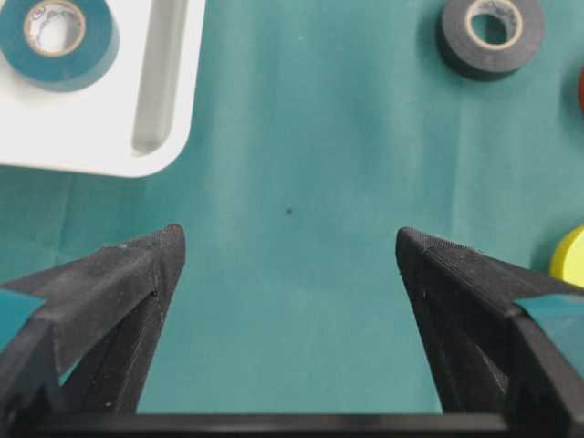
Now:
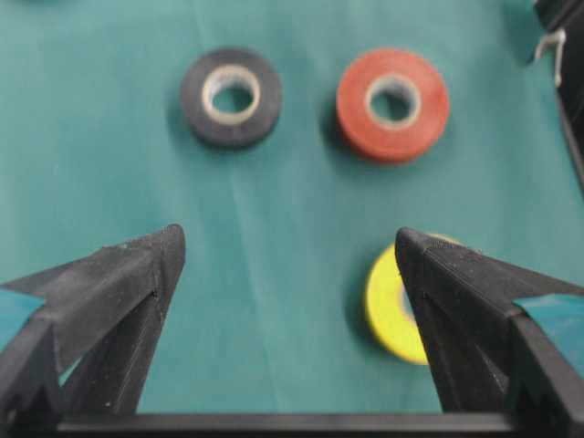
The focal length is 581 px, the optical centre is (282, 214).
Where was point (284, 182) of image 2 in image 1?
[512, 124]
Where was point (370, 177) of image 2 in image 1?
out of view
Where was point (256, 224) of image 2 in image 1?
[474, 156]
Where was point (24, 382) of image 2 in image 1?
on the gripper
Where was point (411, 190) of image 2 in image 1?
out of view
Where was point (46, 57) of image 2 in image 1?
out of view
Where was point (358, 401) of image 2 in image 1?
hidden
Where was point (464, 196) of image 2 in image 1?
out of view
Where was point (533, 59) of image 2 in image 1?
out of view
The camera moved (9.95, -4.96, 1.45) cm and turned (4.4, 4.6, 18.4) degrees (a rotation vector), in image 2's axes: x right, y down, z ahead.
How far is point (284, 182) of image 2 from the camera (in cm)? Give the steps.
Same point in image 1: (512, 124)
Lens distortion: small
With the camera's turn undone = (512, 124) rotated by (-4.4, -4.6, -18.4) degrees = (427, 112)
Parallax in x = 427 - 284 = 143 px
Pixels from centre = 427 - 282 = 145 px
Depth = (focal length · move right - pixels from centre · move ahead) / parallax = (581 · 9.95 - 145 · 1.45) / 143 = (5780.95 - 210.25) / 143 = 5570.7 / 143 = 39.0 cm
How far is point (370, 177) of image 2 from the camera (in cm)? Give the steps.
Same point in image 1: out of view, so can't triangulate
Depth ≈ 39.3 cm
